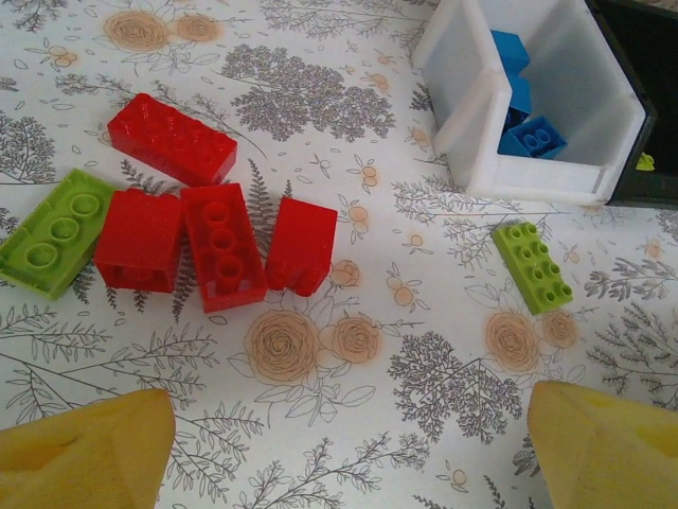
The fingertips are 4.9 in off the table.
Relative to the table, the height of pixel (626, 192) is 1.4 in.
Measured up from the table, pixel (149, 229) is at 1.3 in.
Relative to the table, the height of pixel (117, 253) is 1.3 in.
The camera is 8.6 in above the table.
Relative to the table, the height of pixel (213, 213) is 0.8 in.
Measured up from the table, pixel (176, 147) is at 0.8 in.
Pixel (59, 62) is 0.0 in above the table.
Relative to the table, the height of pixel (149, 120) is 0.8 in.
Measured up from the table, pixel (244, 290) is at 0.8 in.
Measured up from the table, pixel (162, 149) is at 0.8 in.
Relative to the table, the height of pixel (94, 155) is 0.0 in.
